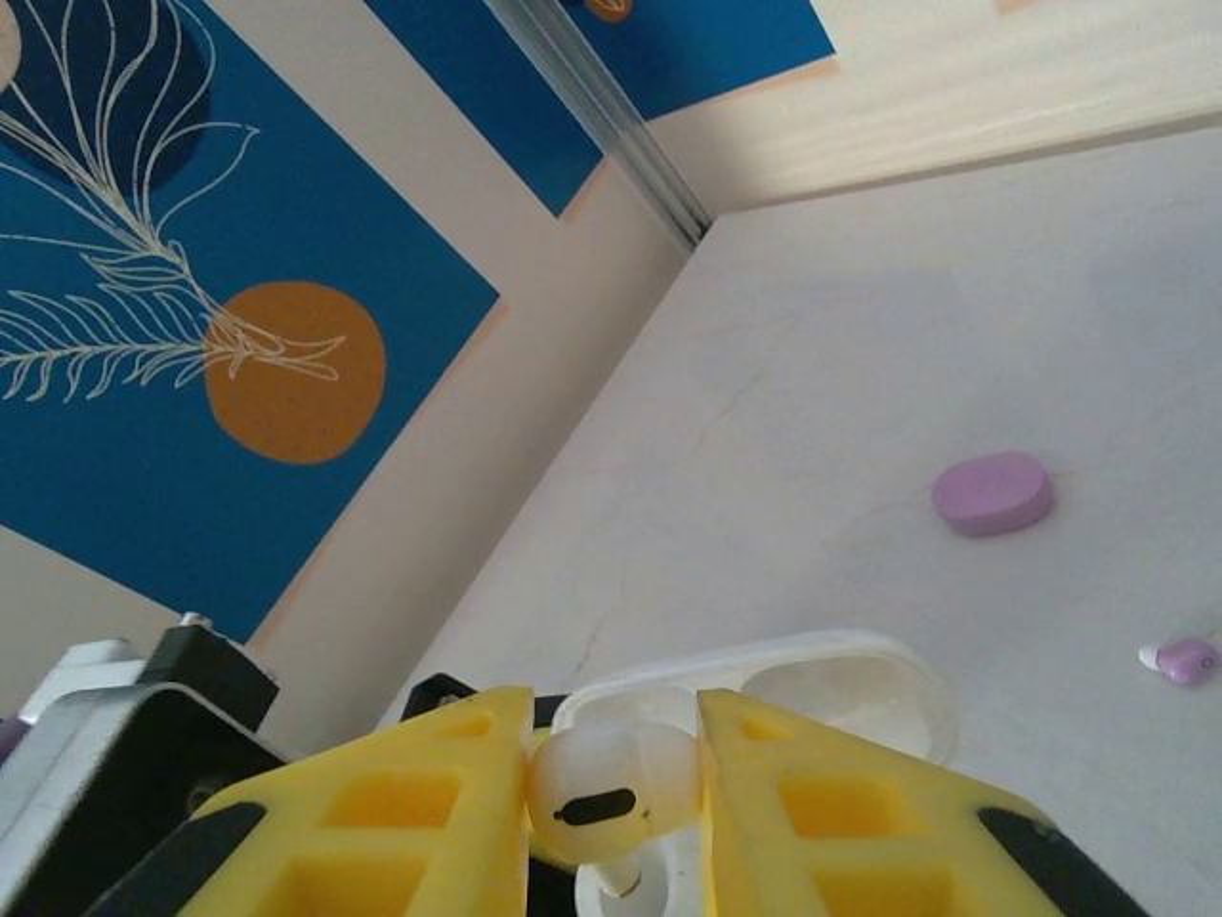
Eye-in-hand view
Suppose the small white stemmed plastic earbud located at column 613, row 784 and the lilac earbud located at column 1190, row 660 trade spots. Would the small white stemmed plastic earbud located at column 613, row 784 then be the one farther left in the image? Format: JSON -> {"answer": "no"}
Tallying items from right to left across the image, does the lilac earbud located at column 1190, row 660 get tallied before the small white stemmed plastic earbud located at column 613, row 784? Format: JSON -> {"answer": "yes"}
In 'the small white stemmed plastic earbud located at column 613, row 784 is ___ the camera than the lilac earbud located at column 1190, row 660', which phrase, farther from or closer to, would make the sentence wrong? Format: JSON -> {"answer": "farther from"}
